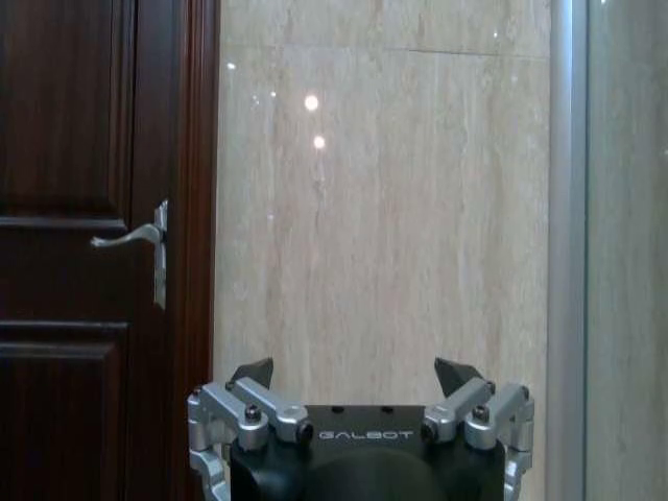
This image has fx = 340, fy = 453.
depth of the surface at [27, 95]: 23.5 inches
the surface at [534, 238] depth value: 20.0 inches
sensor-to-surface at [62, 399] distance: 23.3 inches
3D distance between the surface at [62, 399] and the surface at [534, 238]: 31.9 inches
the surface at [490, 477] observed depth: 4.9 inches
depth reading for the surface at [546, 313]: 19.8 inches
